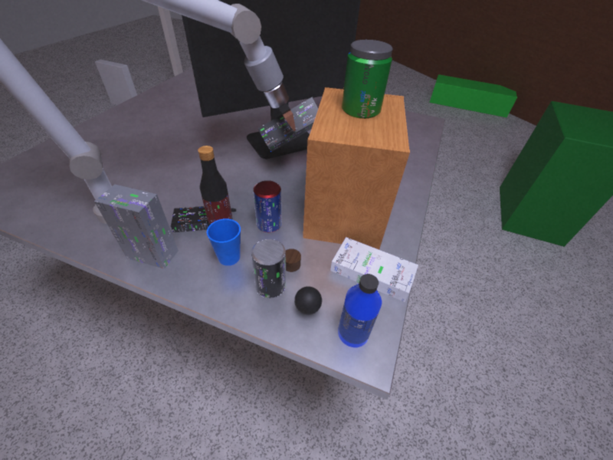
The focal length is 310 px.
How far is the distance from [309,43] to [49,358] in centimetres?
158.6

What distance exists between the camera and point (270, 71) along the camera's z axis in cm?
73.3

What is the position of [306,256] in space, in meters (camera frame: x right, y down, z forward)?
(0.001, 0.064, 0.760)

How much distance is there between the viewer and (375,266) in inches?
27.59

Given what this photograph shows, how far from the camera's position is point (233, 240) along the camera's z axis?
66.7cm

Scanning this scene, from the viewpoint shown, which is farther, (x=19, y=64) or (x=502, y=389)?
(x=502, y=389)

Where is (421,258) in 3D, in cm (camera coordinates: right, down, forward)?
(65.5, 16.3, 178.8)

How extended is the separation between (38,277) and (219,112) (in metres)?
1.401

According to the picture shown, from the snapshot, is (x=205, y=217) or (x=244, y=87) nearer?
(x=205, y=217)

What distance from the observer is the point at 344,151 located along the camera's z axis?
609 mm

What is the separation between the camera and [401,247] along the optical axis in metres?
0.794

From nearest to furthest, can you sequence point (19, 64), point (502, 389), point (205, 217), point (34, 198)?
point (19, 64) < point (205, 217) < point (34, 198) < point (502, 389)

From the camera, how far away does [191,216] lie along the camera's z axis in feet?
2.637

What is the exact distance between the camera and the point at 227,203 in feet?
2.433

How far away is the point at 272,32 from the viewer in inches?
34.37

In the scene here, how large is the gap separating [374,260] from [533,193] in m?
1.553

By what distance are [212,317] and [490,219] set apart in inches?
78.39

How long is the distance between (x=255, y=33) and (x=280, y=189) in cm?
33.4

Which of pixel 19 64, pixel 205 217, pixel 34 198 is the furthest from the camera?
pixel 34 198

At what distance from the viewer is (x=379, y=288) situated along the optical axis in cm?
69.0

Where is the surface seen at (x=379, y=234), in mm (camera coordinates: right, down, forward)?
(174, 12, 748)

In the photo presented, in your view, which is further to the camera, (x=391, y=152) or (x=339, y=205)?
(x=339, y=205)

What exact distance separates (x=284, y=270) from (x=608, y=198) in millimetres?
1905
